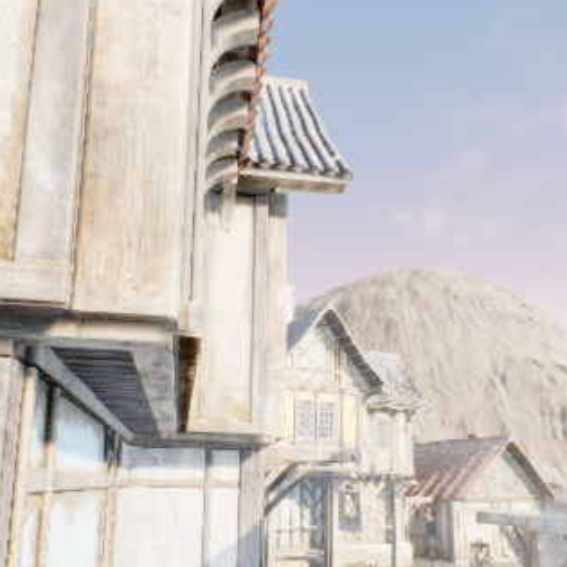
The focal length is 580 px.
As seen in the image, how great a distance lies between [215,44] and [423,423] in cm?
7663

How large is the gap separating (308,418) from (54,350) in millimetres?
18805

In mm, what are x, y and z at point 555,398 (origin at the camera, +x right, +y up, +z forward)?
(37019, -16201, 78243)

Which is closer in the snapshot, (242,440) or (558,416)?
(242,440)

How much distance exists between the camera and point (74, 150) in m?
1.98

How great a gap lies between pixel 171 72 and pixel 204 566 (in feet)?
18.6

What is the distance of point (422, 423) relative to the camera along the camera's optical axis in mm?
75546

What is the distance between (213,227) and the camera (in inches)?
276

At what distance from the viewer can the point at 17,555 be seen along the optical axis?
1823 millimetres

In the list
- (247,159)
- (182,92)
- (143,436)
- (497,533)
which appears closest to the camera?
(182,92)

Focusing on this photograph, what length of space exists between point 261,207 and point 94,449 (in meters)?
4.06

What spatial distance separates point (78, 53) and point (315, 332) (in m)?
19.8

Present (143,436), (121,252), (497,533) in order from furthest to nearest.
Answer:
(497,533)
(143,436)
(121,252)

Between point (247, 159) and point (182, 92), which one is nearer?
point (182, 92)

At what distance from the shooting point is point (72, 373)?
272 centimetres

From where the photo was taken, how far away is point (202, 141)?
2.41m

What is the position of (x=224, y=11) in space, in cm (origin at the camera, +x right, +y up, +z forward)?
(-46, 197, 471)

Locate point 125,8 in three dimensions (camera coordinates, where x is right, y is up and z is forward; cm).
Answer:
(-57, 95, 224)

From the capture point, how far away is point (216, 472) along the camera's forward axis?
6590 millimetres

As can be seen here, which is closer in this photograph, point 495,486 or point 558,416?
point 495,486

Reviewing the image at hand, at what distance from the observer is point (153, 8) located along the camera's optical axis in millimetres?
2266

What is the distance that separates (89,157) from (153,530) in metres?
5.40

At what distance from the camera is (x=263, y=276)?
22.5 feet
